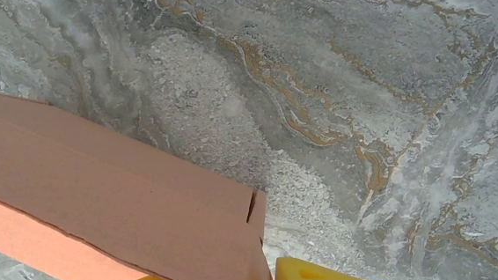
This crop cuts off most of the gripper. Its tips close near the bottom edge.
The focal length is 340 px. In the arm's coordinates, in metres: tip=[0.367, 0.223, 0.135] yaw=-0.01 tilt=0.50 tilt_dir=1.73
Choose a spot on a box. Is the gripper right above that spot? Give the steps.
Box: at (68, 195)
Spot straight below the gripper: (240, 275)
Offset right in the image: about -0.045 m
Offset up in the image: about 0.023 m
Image right, in the arm's axes = (cos(yaw), sin(yaw)) = (cos(-0.01), sin(-0.01)) = (1.000, -0.010)
Image up, in the arm's axes = (-sin(yaw), cos(yaw)) = (0.010, 1.000)
Move = offset right * image right + offset up * image up = -0.045 * (1.000, -0.010) + 0.023 * (0.010, 1.000) = (-0.045, 0.023) m
Target = tip + move = (0.367, 0.223) + (-0.045, 0.023) = (0.322, 0.246) m
Distance to move = sqrt((-0.045)^2 + 0.023^2) = 0.051 m
Lined up (within 0.02 m)? 0.051 >= 0.02, so no
